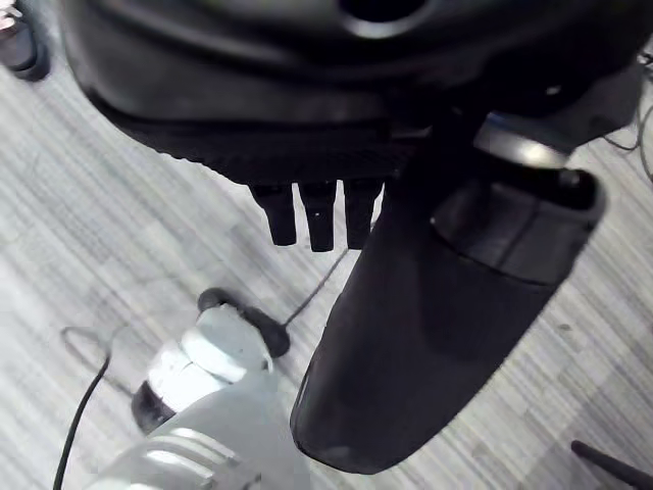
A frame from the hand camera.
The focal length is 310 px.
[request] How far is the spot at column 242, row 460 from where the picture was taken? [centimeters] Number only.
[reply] 21.5
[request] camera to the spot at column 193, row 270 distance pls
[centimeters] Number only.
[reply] 60.5
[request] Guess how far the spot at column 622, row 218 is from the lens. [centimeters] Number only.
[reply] 78.4
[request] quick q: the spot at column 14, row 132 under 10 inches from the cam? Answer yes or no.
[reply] No
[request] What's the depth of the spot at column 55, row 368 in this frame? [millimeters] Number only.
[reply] 585
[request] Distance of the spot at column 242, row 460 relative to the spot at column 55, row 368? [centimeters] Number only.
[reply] 60.6
